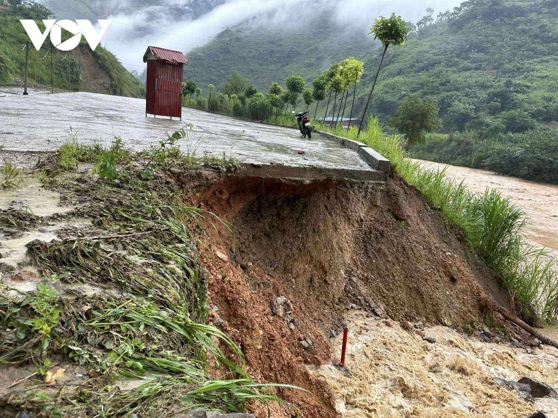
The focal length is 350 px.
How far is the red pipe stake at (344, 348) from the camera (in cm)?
378.7
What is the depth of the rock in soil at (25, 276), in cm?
131.2
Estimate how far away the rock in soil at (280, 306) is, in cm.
361.9
